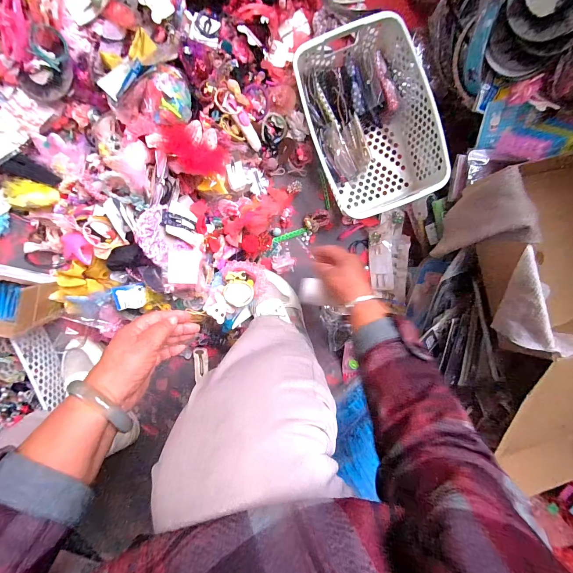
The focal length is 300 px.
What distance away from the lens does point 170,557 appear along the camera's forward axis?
0.156m

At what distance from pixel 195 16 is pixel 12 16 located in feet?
0.878

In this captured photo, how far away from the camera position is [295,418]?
21.4cm

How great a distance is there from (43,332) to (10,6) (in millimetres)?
520

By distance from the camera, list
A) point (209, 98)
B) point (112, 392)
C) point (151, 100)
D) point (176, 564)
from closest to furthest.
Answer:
point (176, 564) → point (112, 392) → point (151, 100) → point (209, 98)

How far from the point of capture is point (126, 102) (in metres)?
0.443

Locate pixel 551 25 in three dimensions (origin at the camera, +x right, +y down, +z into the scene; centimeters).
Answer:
(34.9, -34.3, 38.9)

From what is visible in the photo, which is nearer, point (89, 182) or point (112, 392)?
point (112, 392)

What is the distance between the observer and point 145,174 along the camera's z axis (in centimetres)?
48.2

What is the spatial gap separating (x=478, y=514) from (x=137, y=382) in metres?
0.301

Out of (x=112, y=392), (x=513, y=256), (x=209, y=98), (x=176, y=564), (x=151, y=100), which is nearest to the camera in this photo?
(x=176, y=564)

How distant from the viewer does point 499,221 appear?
1.346 ft

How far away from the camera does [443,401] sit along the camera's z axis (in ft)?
1.060

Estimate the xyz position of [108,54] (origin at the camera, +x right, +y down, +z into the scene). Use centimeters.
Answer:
(-27.5, -35.9, 45.8)

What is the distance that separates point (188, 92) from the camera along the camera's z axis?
1.609ft

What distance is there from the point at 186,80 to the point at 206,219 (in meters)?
0.227

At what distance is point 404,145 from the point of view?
578 mm

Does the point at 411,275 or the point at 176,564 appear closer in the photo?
the point at 176,564

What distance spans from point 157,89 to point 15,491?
513 mm

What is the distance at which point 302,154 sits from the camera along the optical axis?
0.572 meters

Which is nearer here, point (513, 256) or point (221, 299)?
point (513, 256)

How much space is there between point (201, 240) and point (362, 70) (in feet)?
1.399

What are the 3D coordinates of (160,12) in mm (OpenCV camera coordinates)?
(-203, -443, 478)
